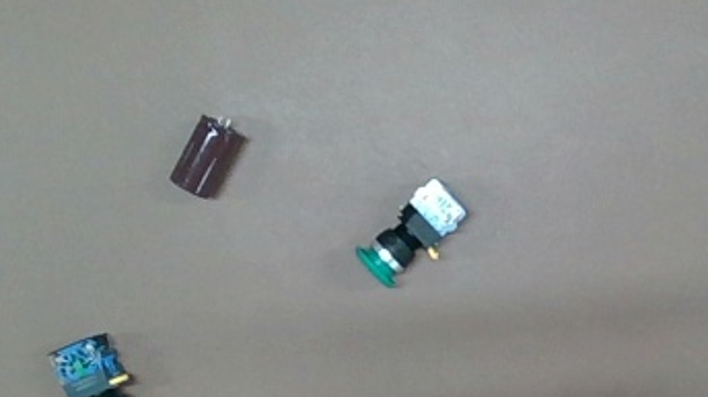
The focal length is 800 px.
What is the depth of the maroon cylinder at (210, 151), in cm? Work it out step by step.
True size ≈ 5.6 cm
Endpoints: (188, 192), (228, 120)
Apparent size = √((228 − 188)² + (192 − 120)²) = 82 px
Distance = focal length × true size / apparent size = 800 × 5.6 / 82 = 54.6 cm
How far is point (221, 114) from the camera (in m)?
0.561
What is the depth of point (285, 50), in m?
0.554
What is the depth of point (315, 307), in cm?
58.0
